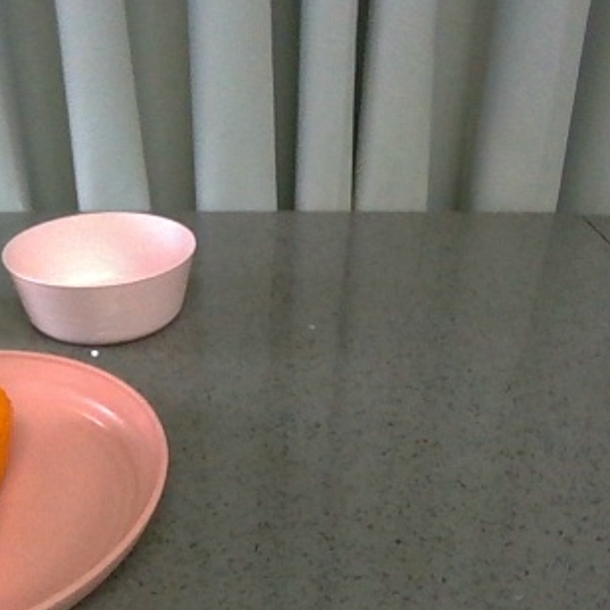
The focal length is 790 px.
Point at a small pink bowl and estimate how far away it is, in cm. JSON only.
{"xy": [82, 294], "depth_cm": 45.4}
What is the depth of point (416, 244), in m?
0.623
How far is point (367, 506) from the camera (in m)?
0.353
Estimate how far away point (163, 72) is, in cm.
66.2
